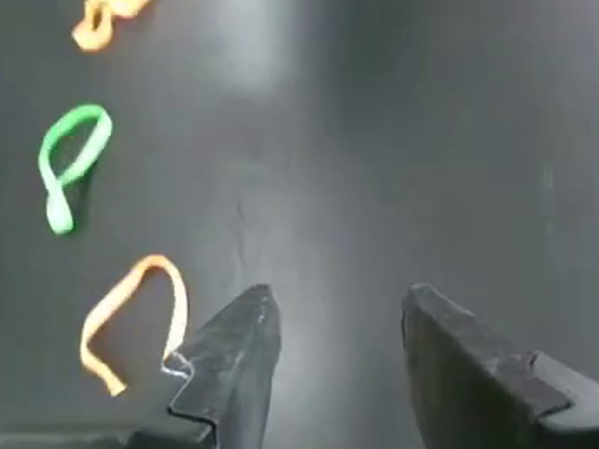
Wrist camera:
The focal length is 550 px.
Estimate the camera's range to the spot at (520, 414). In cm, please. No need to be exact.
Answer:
Its depth is about 6 centimeters.
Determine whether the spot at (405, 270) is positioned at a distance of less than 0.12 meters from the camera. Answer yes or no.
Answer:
No.
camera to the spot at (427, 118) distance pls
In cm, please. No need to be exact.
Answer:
It's about 28 centimeters away.
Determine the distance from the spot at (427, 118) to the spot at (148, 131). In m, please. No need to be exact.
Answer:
Straight line: 0.15 meters.
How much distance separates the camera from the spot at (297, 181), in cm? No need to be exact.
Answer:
Around 28 centimeters.
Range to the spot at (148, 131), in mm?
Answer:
About 296 millimeters from the camera.
